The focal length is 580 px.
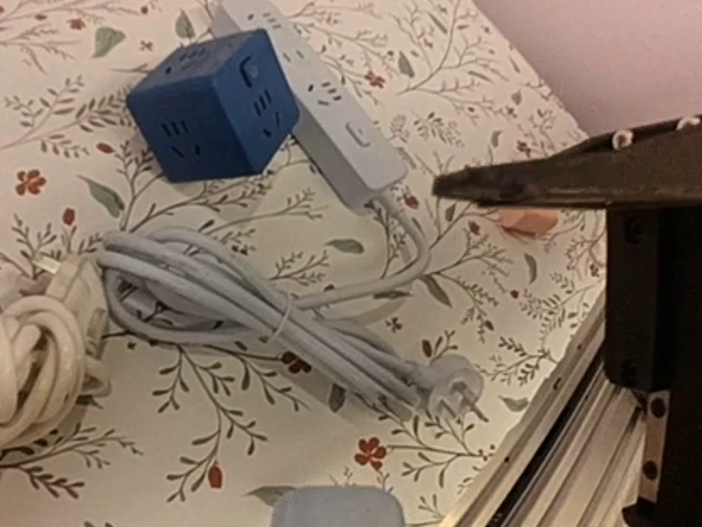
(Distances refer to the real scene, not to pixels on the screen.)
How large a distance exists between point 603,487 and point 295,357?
0.25 m

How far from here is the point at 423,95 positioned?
1.548 feet

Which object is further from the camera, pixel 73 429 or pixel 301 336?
pixel 301 336

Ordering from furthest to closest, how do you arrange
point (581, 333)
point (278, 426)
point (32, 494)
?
point (581, 333) > point (278, 426) > point (32, 494)

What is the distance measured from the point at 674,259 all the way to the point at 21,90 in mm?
326

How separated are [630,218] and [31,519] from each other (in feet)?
0.81

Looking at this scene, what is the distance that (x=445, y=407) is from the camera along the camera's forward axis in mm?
306

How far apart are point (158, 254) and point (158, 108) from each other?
80 mm

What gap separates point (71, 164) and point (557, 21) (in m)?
0.58

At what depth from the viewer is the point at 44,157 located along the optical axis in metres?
0.27

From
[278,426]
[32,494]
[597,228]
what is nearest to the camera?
[32,494]

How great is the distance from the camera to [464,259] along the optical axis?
400mm

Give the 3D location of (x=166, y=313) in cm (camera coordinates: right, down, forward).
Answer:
(-9.0, 2.4, 27.1)

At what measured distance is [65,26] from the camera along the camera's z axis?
0.32 metres

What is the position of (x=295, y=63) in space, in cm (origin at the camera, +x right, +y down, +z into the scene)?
(-3.6, -13.3, 36.5)

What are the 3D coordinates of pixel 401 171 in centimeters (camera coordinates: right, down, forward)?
(3.3, -5.9, 36.7)

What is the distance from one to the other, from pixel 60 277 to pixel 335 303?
6.14 inches

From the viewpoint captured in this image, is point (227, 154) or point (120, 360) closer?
point (120, 360)

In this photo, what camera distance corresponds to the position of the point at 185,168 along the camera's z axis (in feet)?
0.96

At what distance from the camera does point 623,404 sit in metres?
0.42

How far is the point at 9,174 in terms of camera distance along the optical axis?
0.26 metres

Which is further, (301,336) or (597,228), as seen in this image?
(597,228)

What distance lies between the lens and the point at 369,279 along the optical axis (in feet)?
1.14
